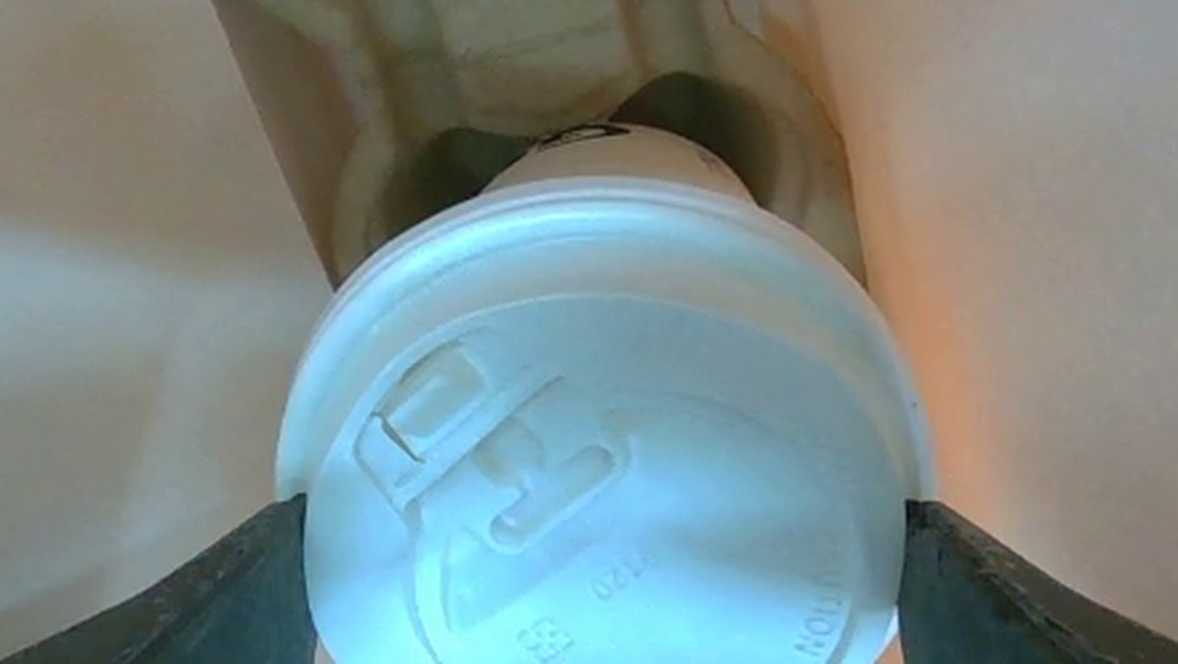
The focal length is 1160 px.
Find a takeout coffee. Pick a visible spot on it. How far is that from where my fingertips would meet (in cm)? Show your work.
Where the fingertips would meet: pixel (611, 526), depth ≈ 15.0 cm
Takeout coffee: pixel (608, 500), depth ≈ 13.4 cm
Forward = object depth − fingertip depth = 13.4 − 15.0 = -1.6 cm
Right of the fingertips ≈ 0.0 cm
Down from the fingertips ≈ -0.5 cm
Distance = √(forward² + right² + down²) = √((-1.6)² + 0.0² + (-0.5)²) = 1.7 cm
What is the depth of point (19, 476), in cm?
24.1
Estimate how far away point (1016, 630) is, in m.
0.101
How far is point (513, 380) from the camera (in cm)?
13.0
